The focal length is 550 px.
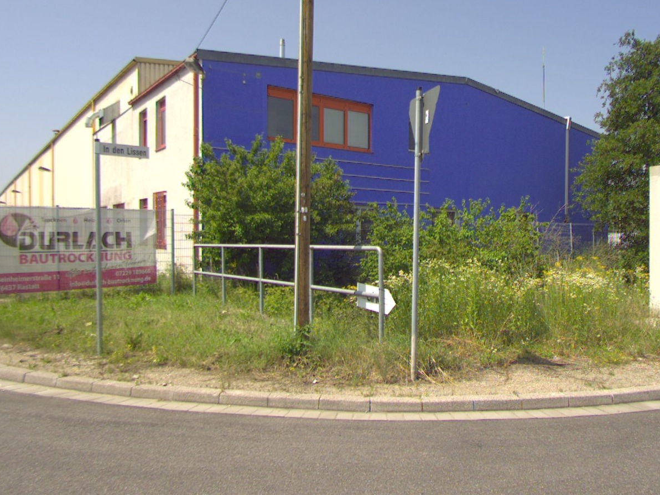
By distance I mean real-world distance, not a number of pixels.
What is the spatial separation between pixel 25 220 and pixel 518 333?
10.1 metres

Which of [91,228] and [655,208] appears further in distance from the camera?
[91,228]

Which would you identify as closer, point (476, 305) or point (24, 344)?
point (476, 305)

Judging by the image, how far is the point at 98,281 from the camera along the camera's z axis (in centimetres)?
1274

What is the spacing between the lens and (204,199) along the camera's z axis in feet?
48.0

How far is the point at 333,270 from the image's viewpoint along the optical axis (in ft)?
51.8

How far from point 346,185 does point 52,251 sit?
9208 millimetres

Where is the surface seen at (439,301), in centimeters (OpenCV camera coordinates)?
(163, 77, 807)

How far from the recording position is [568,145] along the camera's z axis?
2538cm

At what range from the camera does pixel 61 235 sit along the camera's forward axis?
1230 cm

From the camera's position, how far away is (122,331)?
766 centimetres

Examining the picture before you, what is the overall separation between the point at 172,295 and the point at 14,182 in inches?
2487

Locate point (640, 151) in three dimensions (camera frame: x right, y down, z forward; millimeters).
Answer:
(12210, -3634, 20860)

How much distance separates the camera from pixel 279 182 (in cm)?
1325

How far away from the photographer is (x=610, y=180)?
22.8 metres

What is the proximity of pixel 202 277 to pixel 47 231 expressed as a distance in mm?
3450

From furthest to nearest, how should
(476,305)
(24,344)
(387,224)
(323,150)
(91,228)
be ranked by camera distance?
(323,150)
(387,224)
(91,228)
(24,344)
(476,305)

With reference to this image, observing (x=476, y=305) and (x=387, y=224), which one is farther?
(x=387, y=224)

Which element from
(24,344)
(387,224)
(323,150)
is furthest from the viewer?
(323,150)

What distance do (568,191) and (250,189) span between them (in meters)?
17.8

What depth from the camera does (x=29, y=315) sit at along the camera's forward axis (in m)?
9.24

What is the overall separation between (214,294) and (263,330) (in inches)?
174

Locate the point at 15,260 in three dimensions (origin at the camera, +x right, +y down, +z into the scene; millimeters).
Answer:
(-6503, 254, 11841)
